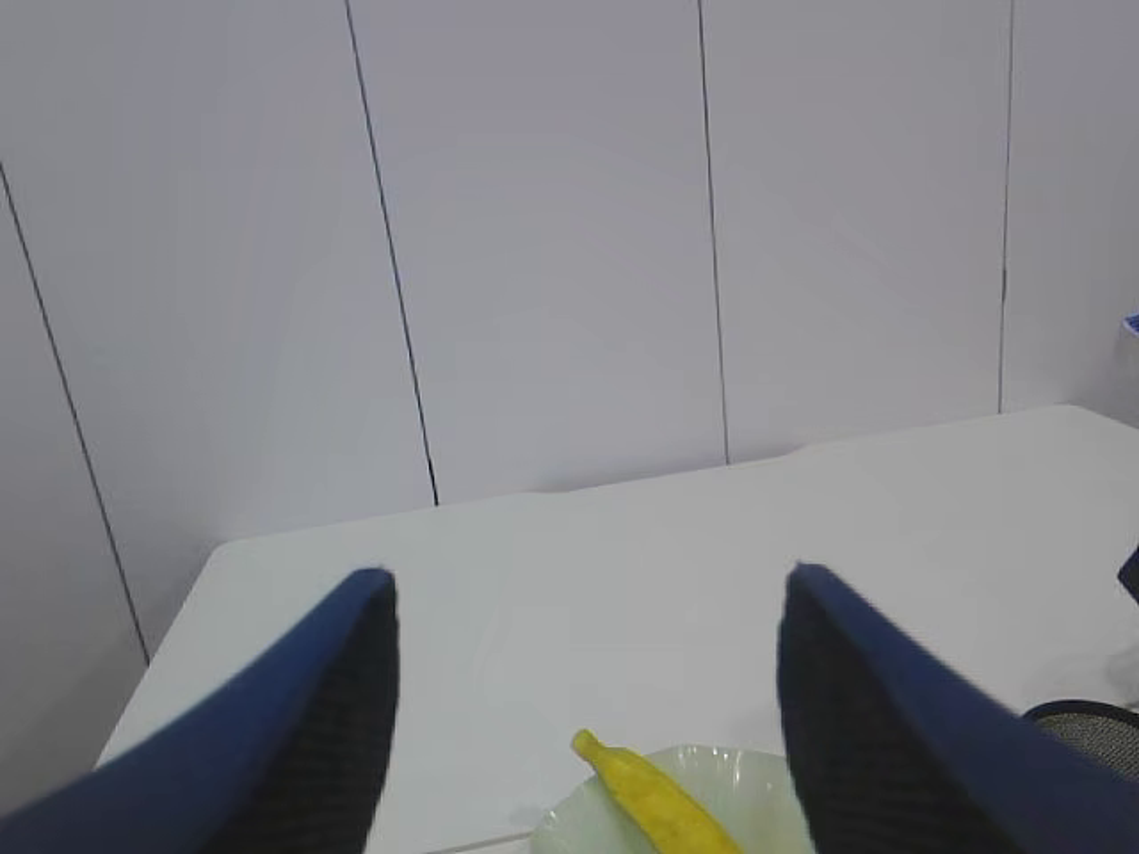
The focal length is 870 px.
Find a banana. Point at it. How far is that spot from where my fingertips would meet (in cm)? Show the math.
Where the fingertips would meet: pixel (587, 628), depth: about 12.0 cm
Banana: pixel (673, 822), depth: about 53.0 cm
Ahead = object depth - fingertip depth = 53.0 - 12.0 = 41.0 cm
Right of the fingertips: about 5.9 cm
Down from the fingertips: about 22.4 cm
Distance = sqrt(ahead^2 + right^2 + down^2) = sqrt(41.0^2 + 5.9^2 + 22.4^2) = 47.1 cm
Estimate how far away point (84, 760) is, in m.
1.17
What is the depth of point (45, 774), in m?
1.17
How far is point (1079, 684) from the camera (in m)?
0.68
